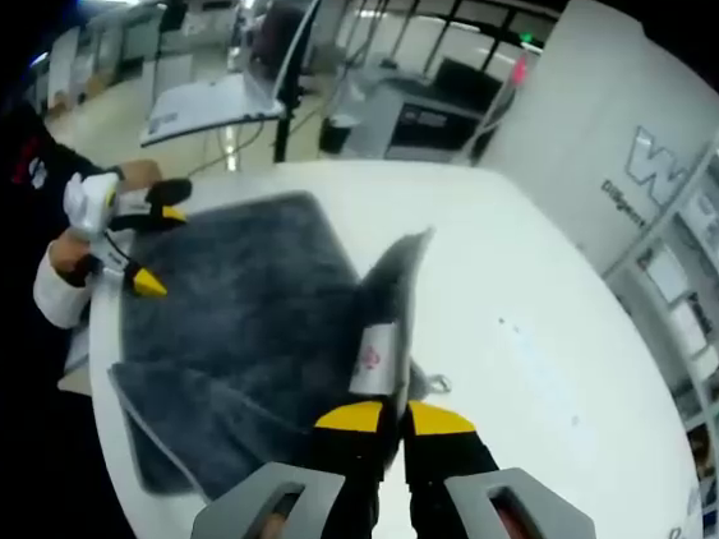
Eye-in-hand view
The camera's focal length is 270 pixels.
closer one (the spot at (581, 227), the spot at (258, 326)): the spot at (258, 326)
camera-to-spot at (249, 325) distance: 0.3 m
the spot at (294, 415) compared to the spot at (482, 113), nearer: the spot at (294, 415)
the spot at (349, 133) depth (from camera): 2.2 m
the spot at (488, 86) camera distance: 2.1 m
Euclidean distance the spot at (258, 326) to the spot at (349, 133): 2.3 m
